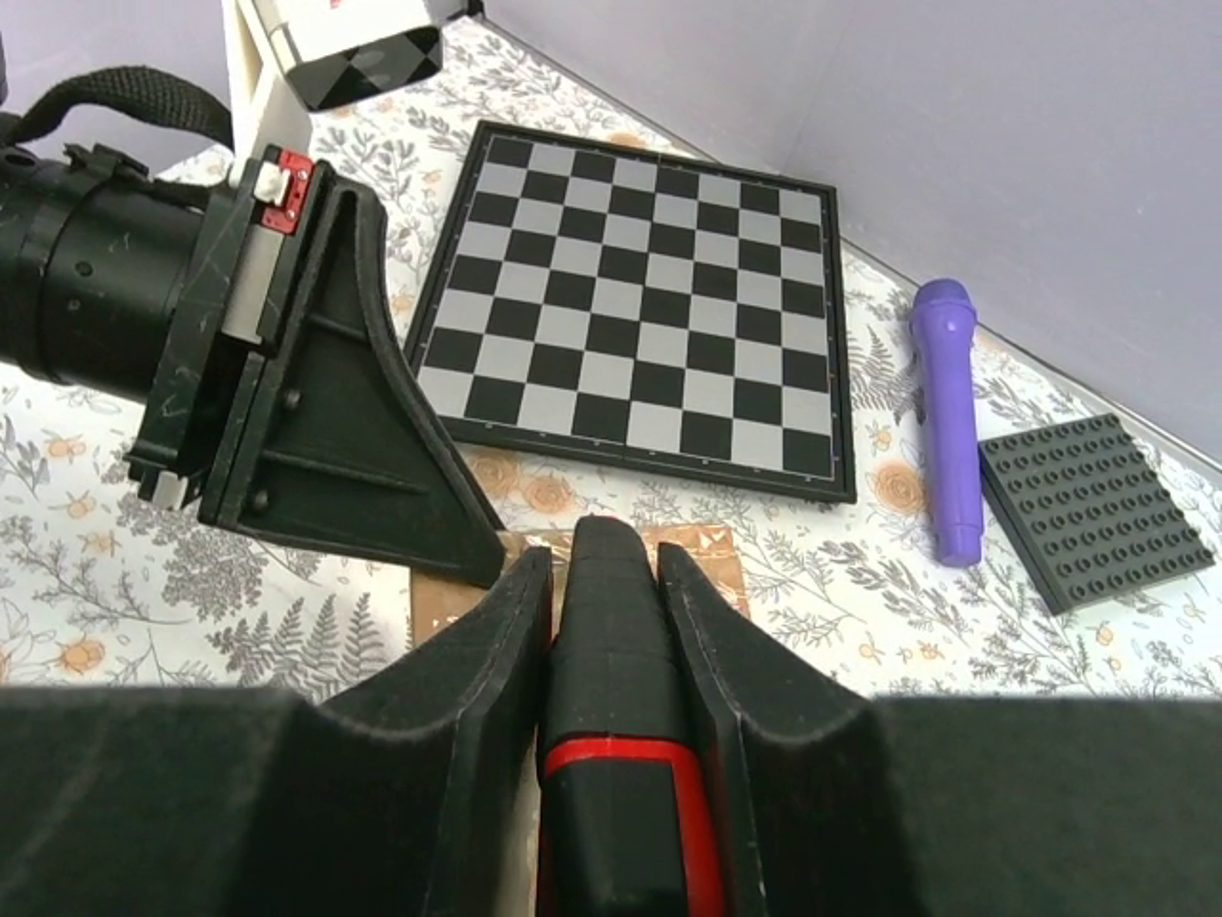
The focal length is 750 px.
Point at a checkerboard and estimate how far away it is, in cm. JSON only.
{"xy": [631, 306], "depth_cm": 55.5}
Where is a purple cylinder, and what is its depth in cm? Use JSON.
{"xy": [944, 314], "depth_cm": 56.6}
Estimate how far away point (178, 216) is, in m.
0.197
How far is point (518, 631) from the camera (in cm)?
9.9
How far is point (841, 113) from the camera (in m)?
0.608
